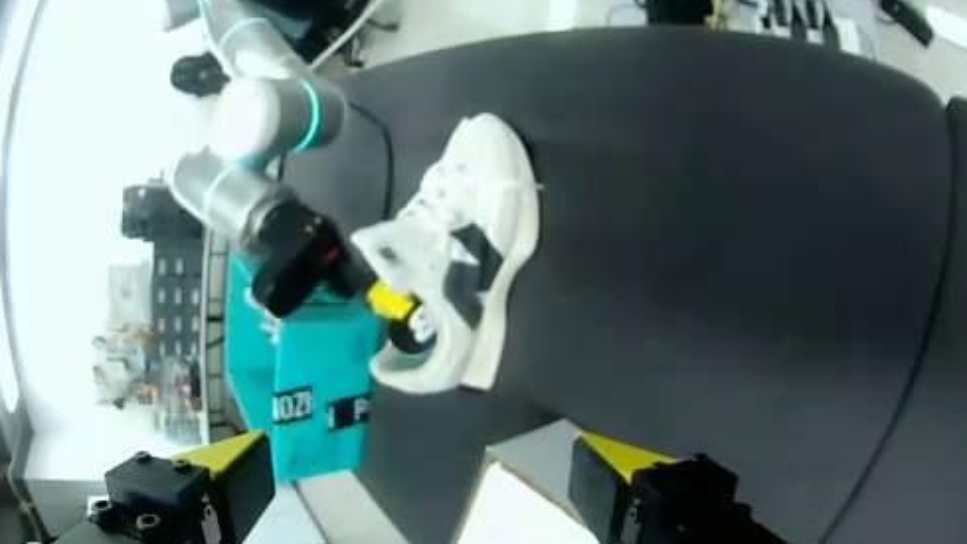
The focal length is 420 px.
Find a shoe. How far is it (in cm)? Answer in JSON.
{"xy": [455, 250], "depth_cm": 38.4}
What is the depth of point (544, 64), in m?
0.378
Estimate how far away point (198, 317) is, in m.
2.737
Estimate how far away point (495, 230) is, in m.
0.377
